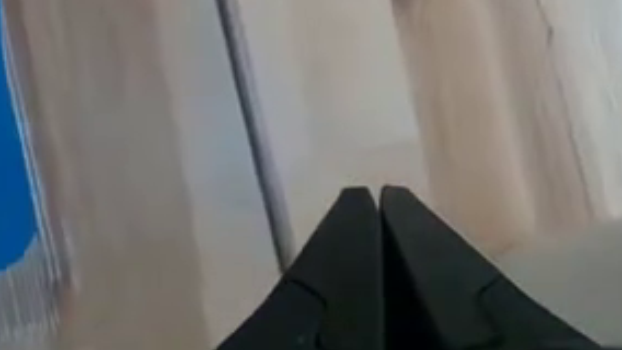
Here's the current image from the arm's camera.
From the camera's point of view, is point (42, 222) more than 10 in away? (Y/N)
N

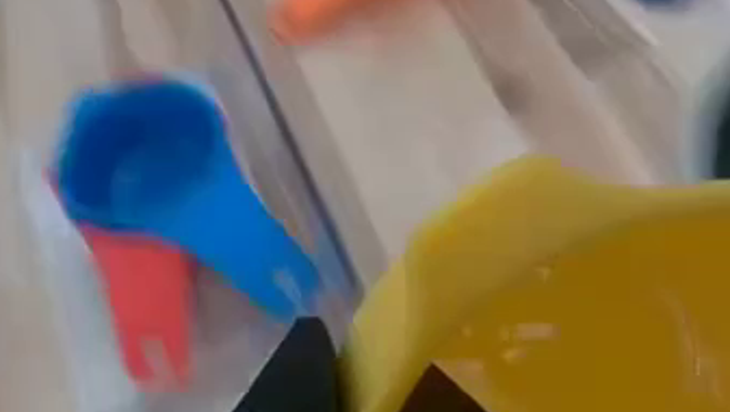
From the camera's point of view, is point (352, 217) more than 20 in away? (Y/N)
N

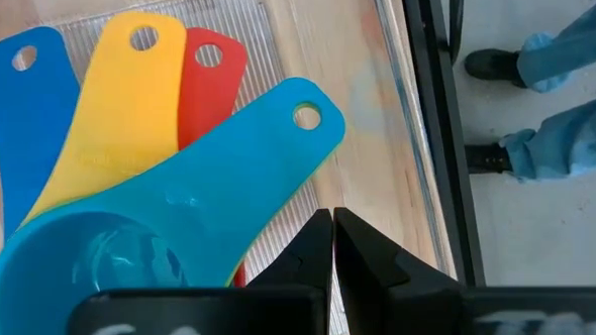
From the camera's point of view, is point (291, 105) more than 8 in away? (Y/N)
N

